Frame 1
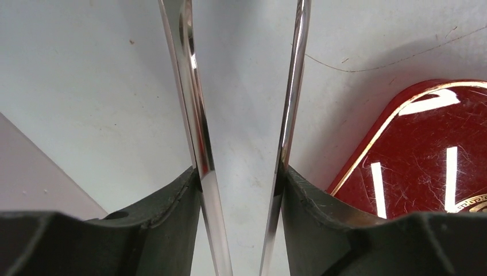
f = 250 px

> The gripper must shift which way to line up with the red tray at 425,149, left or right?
Right
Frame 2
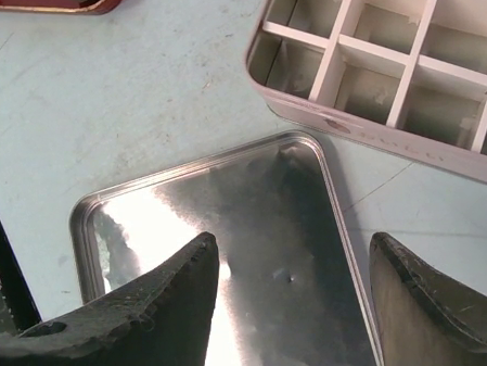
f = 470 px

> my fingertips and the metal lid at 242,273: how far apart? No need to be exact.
17cm
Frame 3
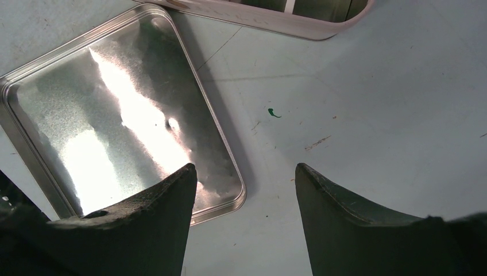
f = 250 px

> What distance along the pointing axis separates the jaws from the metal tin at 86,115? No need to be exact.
8cm
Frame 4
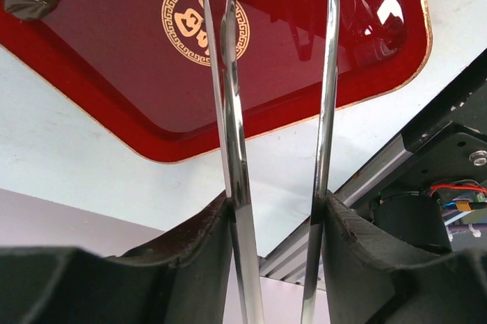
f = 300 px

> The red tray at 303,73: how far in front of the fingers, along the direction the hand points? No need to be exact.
10cm
